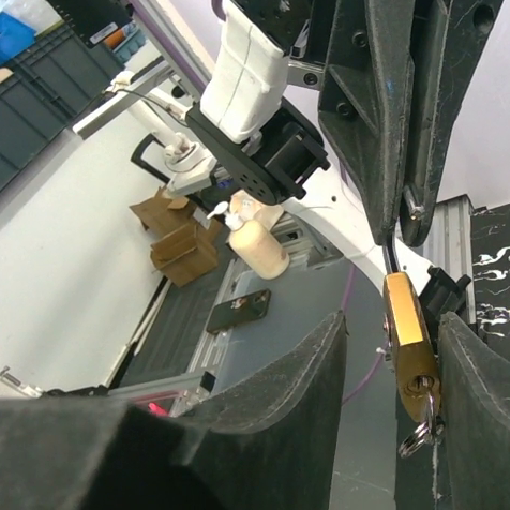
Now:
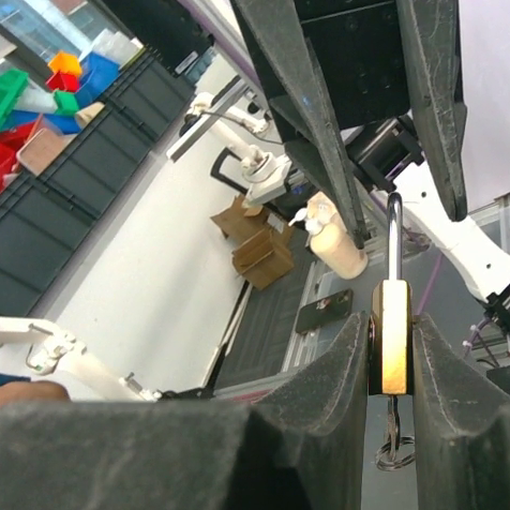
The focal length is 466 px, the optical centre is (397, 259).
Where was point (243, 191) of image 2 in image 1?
[166, 180]
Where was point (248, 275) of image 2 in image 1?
[166, 271]
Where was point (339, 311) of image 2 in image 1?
[257, 311]
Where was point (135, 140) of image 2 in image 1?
[47, 115]
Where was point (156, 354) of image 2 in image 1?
[53, 349]
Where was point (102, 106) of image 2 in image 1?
[10, 73]
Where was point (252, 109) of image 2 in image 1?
[176, 93]
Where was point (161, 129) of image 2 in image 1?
[80, 106]
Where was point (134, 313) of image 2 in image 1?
[30, 303]
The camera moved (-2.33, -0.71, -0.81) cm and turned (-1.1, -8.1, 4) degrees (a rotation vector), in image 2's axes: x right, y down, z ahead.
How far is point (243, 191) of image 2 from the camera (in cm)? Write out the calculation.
Match in image 1: (166, 180)
Lens distortion: small
With the camera's turn undone = (166, 180) rotated by (1.1, 8.1, -4) degrees = (238, 189)
Shift in x = 238 - 243 = -5 px, too small to triangulate
Depth by eye: about 174.2 cm
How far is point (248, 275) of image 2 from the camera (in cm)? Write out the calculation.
Match in image 1: (166, 271)
Lens distortion: small
With the camera's turn undone = (166, 271) rotated by (1.1, 8.1, -4) degrees = (244, 275)
Shift in x = 244 - 248 = -4 px, too small to triangulate
Depth by eye: about 272.6 cm
